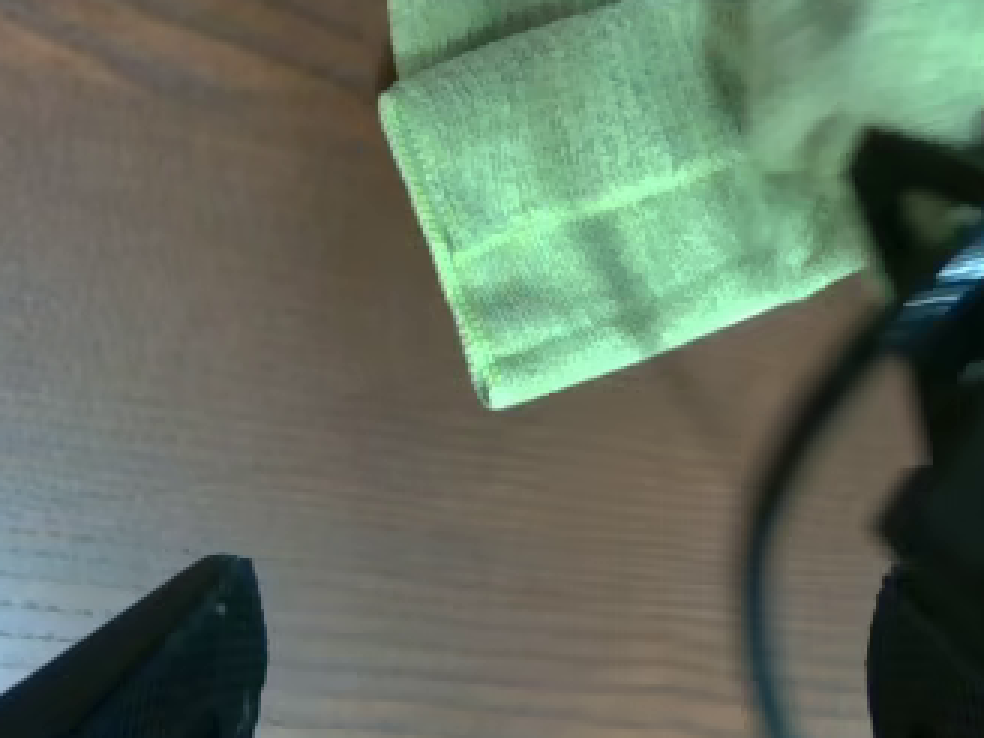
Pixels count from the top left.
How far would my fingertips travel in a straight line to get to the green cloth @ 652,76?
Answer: approx 23.6 cm
